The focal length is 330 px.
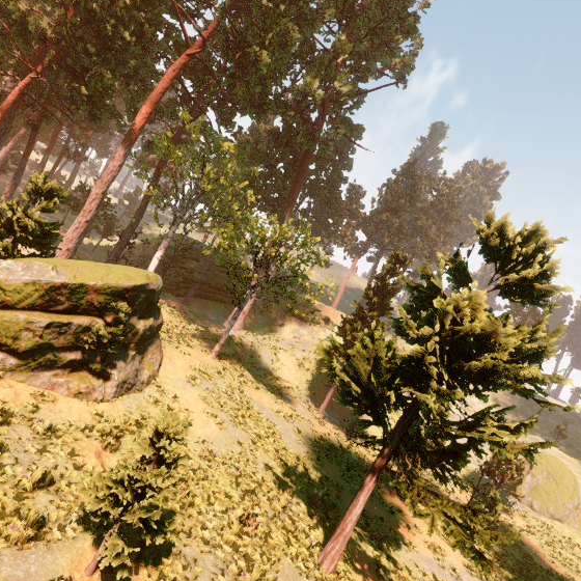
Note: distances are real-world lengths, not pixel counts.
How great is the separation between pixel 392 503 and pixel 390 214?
172 ft

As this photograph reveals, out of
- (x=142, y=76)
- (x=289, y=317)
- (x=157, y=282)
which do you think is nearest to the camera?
(x=157, y=282)

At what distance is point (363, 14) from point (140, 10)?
19297 mm

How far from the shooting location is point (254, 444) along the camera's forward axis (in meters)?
15.4

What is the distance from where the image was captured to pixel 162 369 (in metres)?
16.2

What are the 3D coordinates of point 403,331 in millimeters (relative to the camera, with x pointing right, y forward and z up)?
(4763, 14026, -1740)

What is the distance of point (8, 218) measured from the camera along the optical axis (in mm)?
11822

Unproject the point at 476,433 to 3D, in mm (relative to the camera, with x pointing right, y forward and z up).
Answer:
(5907, 10497, -4530)

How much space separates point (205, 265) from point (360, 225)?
1250 inches

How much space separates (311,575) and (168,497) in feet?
16.3

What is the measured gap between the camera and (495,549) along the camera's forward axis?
2062 cm

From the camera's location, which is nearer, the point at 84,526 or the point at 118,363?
the point at 84,526

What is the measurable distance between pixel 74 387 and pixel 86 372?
0.79 m

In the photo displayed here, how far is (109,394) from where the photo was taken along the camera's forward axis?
12.9m

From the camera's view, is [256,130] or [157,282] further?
[256,130]

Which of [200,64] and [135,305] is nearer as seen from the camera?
[135,305]

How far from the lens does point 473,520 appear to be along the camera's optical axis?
9094 mm

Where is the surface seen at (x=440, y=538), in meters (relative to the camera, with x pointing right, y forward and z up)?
(8.03, 17.71, -13.32)

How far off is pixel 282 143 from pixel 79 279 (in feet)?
119

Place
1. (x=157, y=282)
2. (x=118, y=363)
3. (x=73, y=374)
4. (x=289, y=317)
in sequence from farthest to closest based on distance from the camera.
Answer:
(x=289, y=317) → (x=157, y=282) → (x=118, y=363) → (x=73, y=374)

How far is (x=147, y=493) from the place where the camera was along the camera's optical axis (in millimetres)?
6670

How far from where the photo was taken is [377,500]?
1794 cm

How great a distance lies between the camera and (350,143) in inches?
2143
